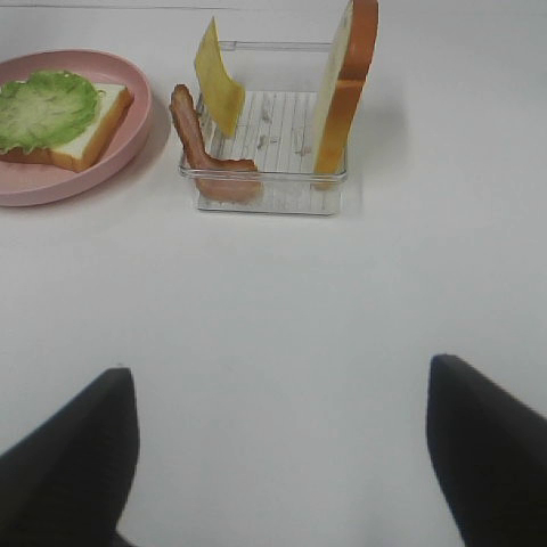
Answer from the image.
How many m is the bread slice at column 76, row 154 from the camera along each axis? The axes are x right, y down, z forward; give signed x, y, z.
(-0.170, -0.085, 0.494)
If the gripper had to move its fingertip point to the bacon strip, what x, y, z displacement in m along the camera axes (x right, y down, z forward) would that be?
(-0.031, -0.081, 0.341)
